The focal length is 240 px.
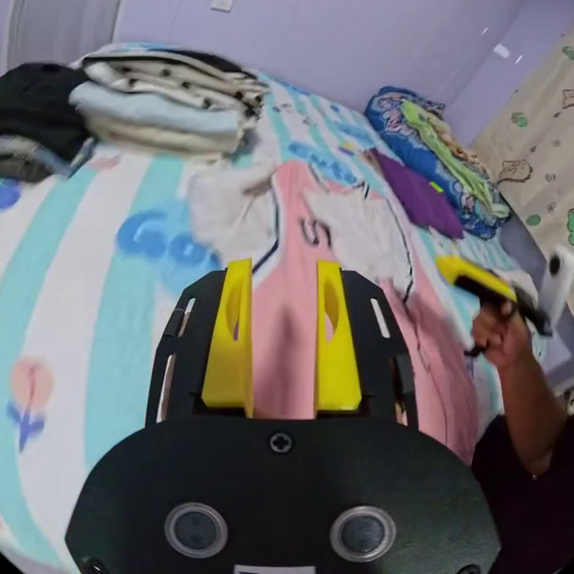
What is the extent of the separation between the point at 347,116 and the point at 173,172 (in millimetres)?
1373

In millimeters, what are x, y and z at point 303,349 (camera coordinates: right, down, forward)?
(26, 99, 364)

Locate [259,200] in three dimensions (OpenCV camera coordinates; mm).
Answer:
(-62, -190, 496)

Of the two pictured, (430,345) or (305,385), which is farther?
(430,345)

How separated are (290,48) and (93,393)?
6.069 ft

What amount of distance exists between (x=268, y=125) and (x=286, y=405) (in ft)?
2.78

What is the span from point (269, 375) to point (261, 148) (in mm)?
610

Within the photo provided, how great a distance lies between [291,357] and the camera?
0.35 meters

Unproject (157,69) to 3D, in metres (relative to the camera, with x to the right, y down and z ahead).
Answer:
(-0.276, -0.441, 0.307)

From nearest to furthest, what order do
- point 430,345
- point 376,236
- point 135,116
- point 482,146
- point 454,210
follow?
point 135,116, point 430,345, point 376,236, point 454,210, point 482,146

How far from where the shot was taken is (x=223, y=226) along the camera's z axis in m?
0.39

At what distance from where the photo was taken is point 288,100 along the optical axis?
3.256ft

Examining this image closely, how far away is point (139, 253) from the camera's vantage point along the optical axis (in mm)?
324

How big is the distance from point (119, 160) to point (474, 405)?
1.04 meters

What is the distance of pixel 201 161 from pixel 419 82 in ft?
6.57

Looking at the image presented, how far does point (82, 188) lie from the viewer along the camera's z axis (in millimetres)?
311

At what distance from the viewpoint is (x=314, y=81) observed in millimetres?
1233

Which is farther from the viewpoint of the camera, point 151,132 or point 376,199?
point 376,199

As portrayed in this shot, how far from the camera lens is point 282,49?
3.323 ft

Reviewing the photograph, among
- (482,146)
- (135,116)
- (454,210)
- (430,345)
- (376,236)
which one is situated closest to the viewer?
(135,116)

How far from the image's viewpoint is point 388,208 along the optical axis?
75.2cm

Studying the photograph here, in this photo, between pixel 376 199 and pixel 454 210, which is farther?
pixel 454 210

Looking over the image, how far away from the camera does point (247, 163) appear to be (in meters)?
0.55
